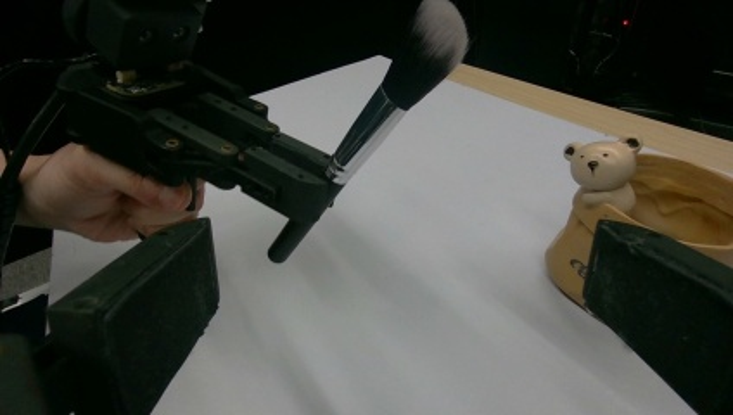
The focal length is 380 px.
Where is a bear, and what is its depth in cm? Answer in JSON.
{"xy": [602, 159], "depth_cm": 17.5}
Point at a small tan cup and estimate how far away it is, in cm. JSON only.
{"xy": [683, 208], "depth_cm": 20.8}
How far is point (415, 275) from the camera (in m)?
0.262
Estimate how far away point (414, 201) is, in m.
0.329
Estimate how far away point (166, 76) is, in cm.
19.4
